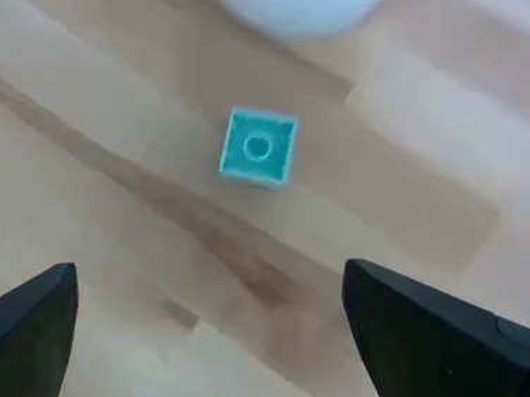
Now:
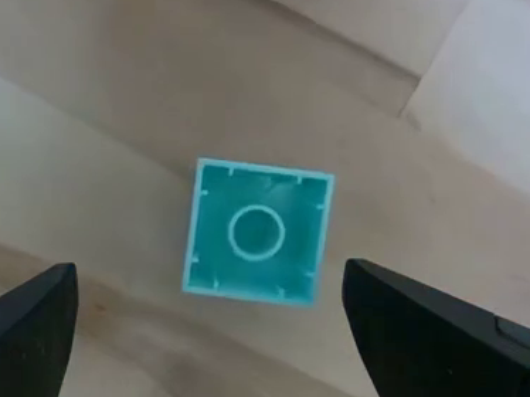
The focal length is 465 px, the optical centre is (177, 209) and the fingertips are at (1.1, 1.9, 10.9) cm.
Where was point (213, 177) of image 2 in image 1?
[237, 120]
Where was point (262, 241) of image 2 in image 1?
[260, 151]
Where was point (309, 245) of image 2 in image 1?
[283, 155]
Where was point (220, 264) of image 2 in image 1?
[239, 161]
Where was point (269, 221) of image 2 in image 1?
[264, 143]
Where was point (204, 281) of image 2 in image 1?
[231, 168]
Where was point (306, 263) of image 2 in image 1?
[282, 163]
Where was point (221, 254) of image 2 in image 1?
[240, 156]
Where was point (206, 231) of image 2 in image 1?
[232, 145]
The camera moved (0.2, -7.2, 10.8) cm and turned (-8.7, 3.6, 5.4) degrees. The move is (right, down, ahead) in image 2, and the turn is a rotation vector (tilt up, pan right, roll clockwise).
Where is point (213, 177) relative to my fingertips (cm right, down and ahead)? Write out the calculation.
In image 1: (237, 120)
Lens distortion: small
With the camera's turn undone = (237, 120) rotated by (8.7, -3.6, -5.4) degrees = (197, 41)
Shift in y = 41 - 177 = -136 px
Pixels from centre = 41 - 209 = -168 px
Depth = (focal length * move down - pixels from centre * move ahead) / shift = (465 * (-7.2) - (-168) * 10.8) / (-136) = (-3348 - (-1814.4)) / (-136) = -1533.6 / (-136) = 11.3 cm
Right of the camera = (x - centre x) * depth / focal length = (213 - 177) * 11.3 / 465 = 0.9 cm
Down from the camera = (y - centre y) * depth / focal length = (177 - 209) * 11.3 / 465 = -0.8 cm
Offset = (right, down, depth) - fingertips = (0.9, -0.8, 11.3) - (1.1, 1.9, 10.9) = (-0.2, -2.7, 0.4) cm
Is that point where the fingertips would close? no
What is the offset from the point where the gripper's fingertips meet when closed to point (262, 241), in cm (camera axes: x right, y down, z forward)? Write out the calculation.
In image 1: (260, 151)
Lens distortion: small
With the camera's turn undone = (260, 151) rotated by (8.7, -3.6, -5.4) degrees = (223, 72)
Shift in y = 72 - 241 = -169 px
Pixels from centre = 72 - 209 = -137 px
Depth = (focal length * move down - pixels from centre * move ahead) / shift = (465 * (-7.2) - (-137) * 10.8) / (-169) = (-3348 - (-1479.6)) / (-169) = -1868.4 / (-169) = 11.1 cm
Right of the camera = (x - centre x) * depth / focal length = (262 - 177) * 11.1 / 465 = 2.0 cm
Down from the camera = (y - centre y) * depth / focal length = (241 - 209) * 11.1 / 465 = 0.8 cm
Offset = (right, down, depth) - fingertips = (2.0, 0.8, 11.1) - (1.1, 1.9, 10.9) = (0.9, -1.1, 0.2) cm
Is that point where the fingertips would close? maybe
